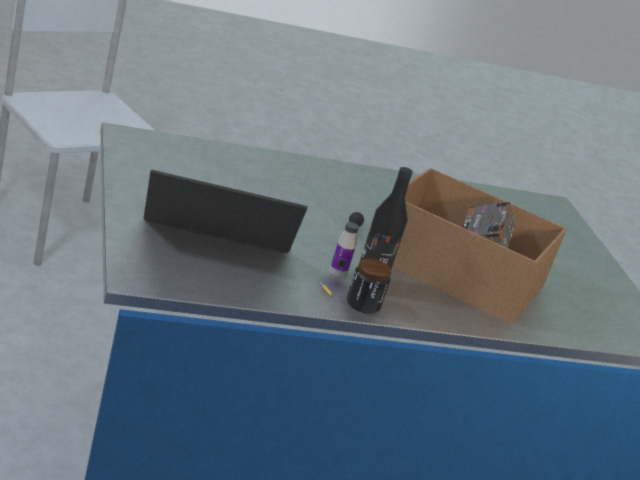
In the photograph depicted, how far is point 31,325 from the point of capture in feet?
11.453

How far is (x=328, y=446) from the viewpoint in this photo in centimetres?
211.9

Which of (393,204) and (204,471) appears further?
(393,204)

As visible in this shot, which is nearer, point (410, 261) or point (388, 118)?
point (410, 261)

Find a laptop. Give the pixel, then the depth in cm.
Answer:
(222, 212), 248.9 cm

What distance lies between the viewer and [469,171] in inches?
219.83

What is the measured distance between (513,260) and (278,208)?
0.556 meters

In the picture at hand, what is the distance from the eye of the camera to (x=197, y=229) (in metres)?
2.576

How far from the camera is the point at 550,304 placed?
2.731 meters

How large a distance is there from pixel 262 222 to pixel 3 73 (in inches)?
120.62

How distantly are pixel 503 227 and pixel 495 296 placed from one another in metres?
0.169

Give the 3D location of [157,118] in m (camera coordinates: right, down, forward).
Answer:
(-0.756, -0.565, 5.160)

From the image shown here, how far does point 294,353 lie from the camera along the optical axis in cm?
199.5

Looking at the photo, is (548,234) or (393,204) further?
(548,234)

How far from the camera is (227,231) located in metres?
2.564

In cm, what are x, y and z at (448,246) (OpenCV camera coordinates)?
(30.2, 1.5, 260.4)

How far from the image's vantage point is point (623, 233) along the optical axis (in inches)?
212.30

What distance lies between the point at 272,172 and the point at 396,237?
1.998 ft
